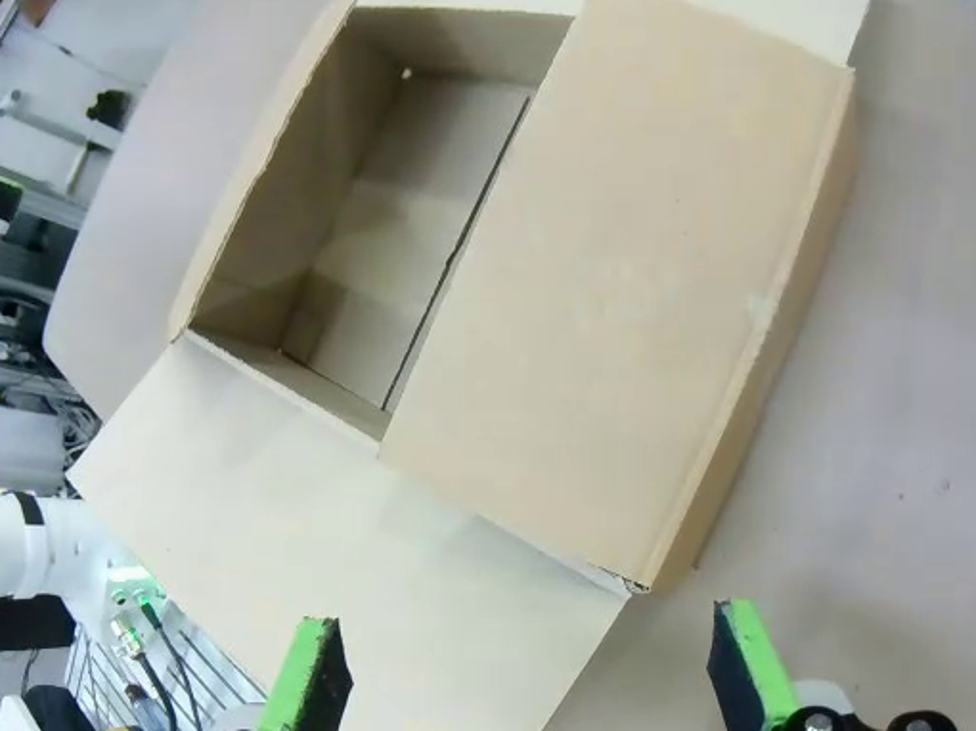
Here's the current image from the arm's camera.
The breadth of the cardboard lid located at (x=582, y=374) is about 12.2 cm.
